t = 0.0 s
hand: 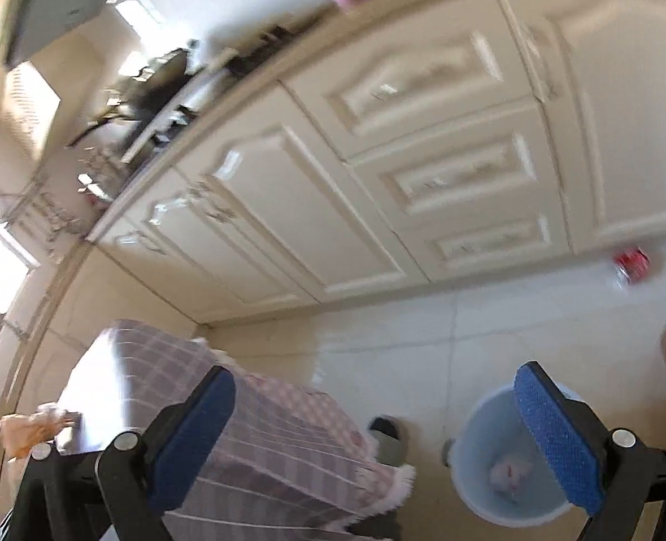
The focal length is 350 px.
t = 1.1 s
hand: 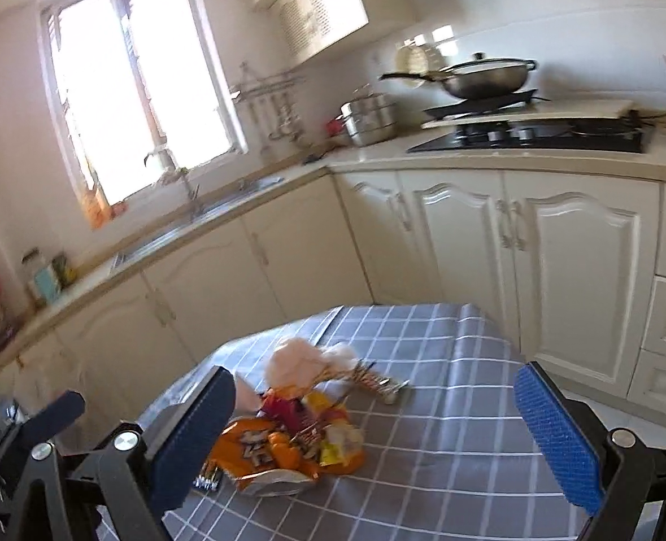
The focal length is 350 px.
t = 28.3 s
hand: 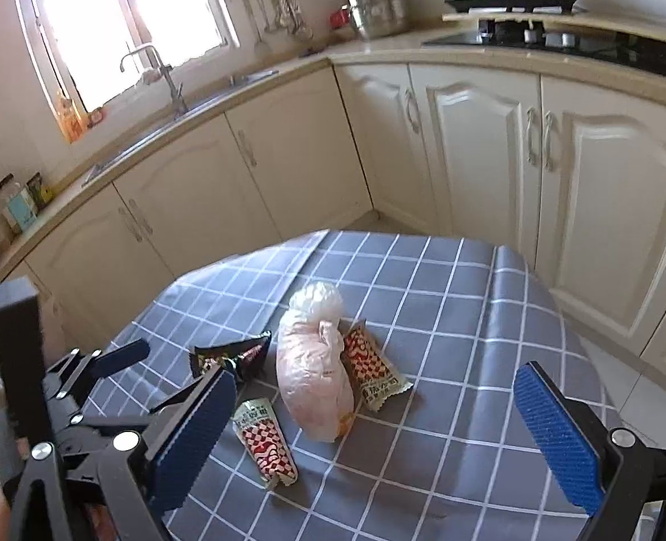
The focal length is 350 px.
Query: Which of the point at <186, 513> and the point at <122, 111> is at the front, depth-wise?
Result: the point at <186, 513>
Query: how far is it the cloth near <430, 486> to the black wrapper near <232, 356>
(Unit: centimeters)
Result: about 19.5 centimeters
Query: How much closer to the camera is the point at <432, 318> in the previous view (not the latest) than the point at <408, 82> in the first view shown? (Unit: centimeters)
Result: 8.7 centimeters
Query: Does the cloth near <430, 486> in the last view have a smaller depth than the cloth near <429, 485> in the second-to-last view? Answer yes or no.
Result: yes
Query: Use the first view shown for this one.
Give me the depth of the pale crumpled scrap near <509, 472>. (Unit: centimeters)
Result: about 57.6 centimeters
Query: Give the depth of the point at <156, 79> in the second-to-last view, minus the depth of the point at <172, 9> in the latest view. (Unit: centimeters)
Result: 31.5 centimeters
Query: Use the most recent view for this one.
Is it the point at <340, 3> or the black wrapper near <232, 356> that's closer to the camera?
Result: the black wrapper near <232, 356>
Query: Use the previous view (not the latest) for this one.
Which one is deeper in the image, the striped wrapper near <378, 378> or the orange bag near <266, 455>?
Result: the striped wrapper
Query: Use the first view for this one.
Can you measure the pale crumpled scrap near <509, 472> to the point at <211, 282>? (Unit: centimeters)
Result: about 116.2 centimeters
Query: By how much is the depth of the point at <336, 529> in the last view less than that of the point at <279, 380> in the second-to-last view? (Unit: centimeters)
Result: 13.4 centimeters
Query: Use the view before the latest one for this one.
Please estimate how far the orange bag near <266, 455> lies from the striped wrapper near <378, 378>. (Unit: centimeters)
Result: about 15.1 centimeters
